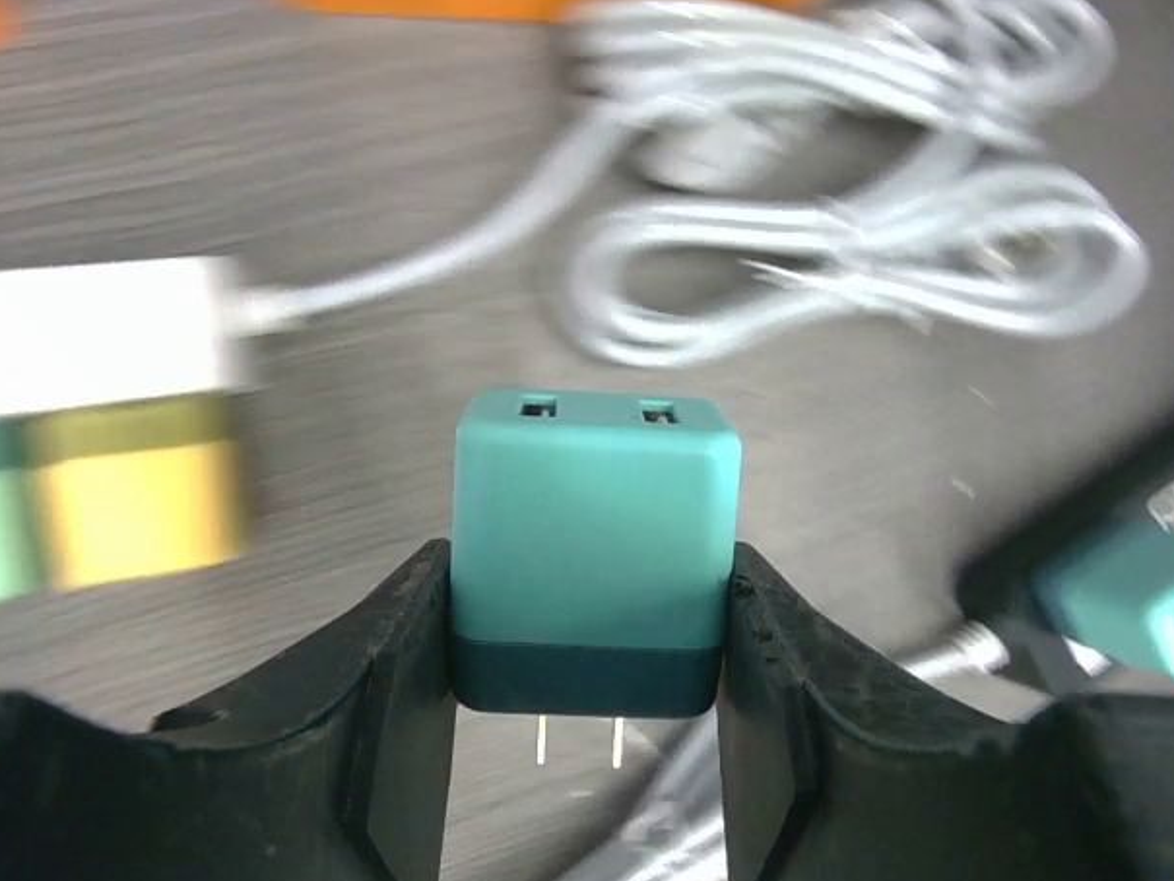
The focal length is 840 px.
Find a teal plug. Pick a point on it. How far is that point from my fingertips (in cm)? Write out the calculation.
Where the fingertips would meet: pixel (581, 566), depth ≈ 14.9 cm
Teal plug: pixel (596, 509), depth ≈ 11.7 cm
Forward = object depth - fingertip depth = 11.7 - 14.9 = -3.2 cm
Right of the fingertips ≈ 0.3 cm
Down from the fingertips ≈ -1.2 cm
Straight-line distance = √(forward² + right² + down²) = √((-3.2)² + 0.3² + (-1.2)²) = 3.4 cm
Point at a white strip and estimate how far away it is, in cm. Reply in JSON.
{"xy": [8, 354], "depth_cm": 18.4}
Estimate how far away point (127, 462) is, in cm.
20.9
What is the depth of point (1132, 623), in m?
0.230
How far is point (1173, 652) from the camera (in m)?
0.226
